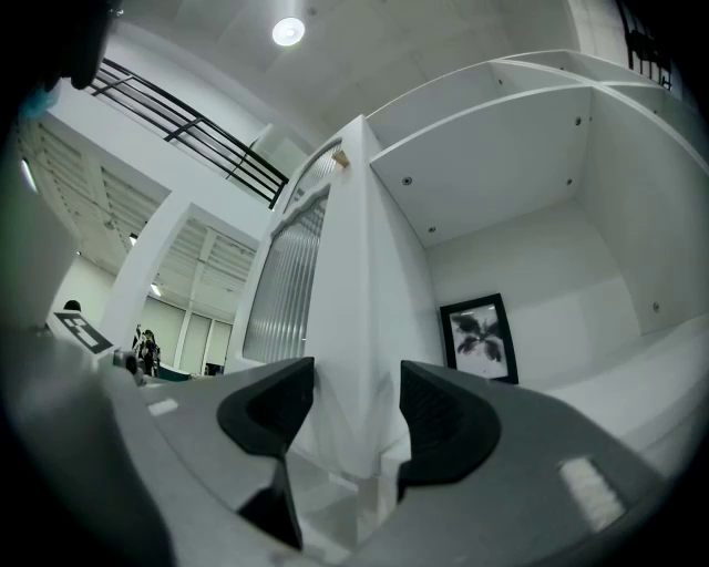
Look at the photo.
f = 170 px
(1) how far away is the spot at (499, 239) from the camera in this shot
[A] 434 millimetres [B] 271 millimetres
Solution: B
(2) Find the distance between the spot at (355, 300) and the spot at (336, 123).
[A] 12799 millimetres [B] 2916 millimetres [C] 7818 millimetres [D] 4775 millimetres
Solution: D
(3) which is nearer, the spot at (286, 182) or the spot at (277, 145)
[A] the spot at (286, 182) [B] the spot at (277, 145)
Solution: A
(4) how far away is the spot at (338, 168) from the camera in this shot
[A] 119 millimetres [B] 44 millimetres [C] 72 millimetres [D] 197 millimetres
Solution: D
